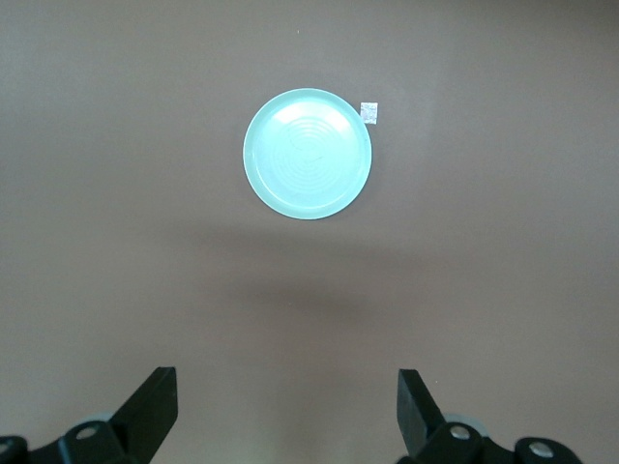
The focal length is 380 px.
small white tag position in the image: (368, 112)
